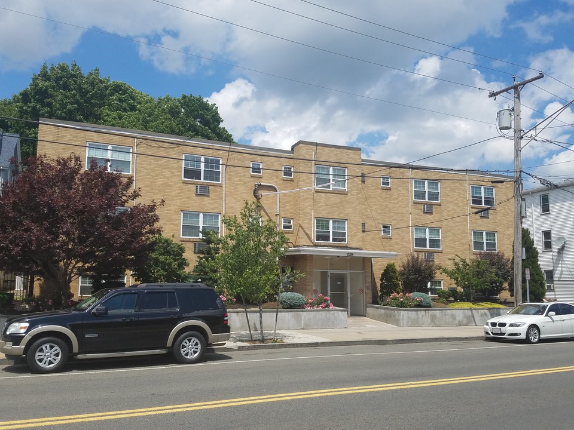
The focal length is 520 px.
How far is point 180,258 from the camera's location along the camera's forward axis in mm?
20734

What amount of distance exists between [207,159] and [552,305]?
15.8 meters

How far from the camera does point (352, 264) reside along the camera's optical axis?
86.5 feet

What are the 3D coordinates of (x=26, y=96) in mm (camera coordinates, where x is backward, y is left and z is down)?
(-46188, 23226, -10586)

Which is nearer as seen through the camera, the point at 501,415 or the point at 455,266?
the point at 501,415

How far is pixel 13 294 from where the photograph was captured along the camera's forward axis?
19.6 metres

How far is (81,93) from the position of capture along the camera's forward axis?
47.1m

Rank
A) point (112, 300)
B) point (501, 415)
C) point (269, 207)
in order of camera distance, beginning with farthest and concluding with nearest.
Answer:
point (269, 207) > point (112, 300) > point (501, 415)

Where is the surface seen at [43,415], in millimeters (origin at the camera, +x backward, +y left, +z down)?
(-7000, 3286, 2712)

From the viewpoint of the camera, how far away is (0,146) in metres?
24.8

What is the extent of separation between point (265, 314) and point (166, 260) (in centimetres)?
432

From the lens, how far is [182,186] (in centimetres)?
2414

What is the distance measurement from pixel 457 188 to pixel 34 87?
37.0 m

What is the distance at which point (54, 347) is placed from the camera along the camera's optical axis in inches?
418

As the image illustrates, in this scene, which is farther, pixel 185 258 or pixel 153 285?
pixel 185 258

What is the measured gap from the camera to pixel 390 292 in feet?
87.3

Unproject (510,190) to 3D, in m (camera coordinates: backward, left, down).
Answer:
(-31.81, -13.76, -1.49)

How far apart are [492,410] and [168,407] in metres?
4.66

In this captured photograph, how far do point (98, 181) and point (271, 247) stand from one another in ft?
19.4

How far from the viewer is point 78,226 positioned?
15336 mm

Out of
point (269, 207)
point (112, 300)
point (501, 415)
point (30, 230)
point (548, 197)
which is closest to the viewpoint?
point (501, 415)

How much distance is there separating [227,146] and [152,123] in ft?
80.1

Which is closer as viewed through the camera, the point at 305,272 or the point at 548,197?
the point at 305,272
